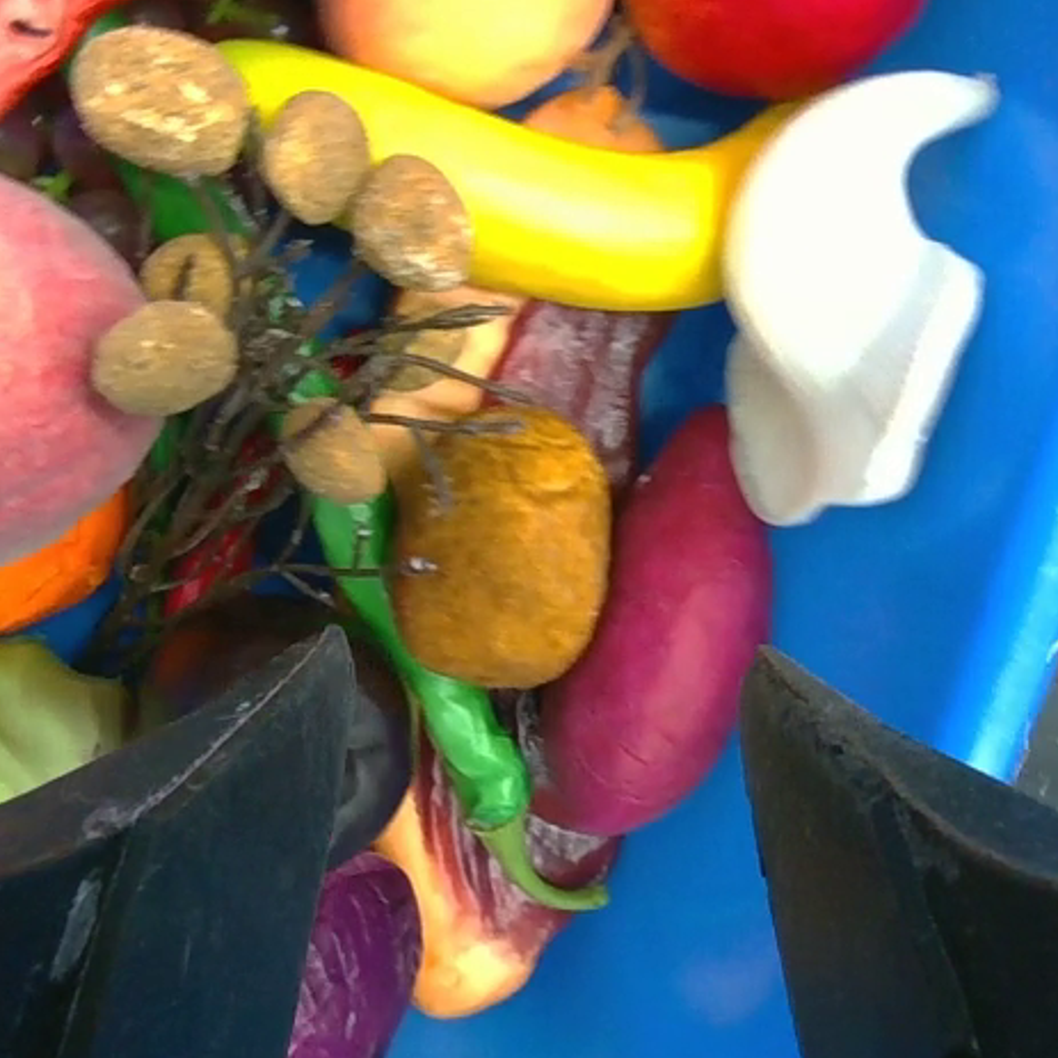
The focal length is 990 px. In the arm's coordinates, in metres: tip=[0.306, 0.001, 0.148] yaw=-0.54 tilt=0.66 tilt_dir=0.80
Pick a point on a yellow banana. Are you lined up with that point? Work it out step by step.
Yellow banana: pixel (595, 220)
Spot straight below the gripper: (498, 567)
Offset right in the picture: about 0.023 m
Offset up in the picture: about 0.070 m
Picture right, in the arm's axes = (cos(yaw), sin(yaw)) = (cos(-0.54), sin(-0.54)) = (0.858, -0.514)
Picture up, in the arm's axes = (-sin(yaw), cos(yaw)) = (0.514, 0.858)
Move = offset right * picture right + offset up * picture up = 0.023 * (0.858, -0.514) + 0.070 * (0.514, 0.858) = (0.056, 0.048) m
Goal = tip + move = (0.306, 0.001) + (0.056, 0.048) = (0.362, 0.049) m
Distance to move = sqrt(0.056^2 + 0.048^2) = 0.074 m
Lined up (within 0.02 m)? 0.074 >= 0.02, so no
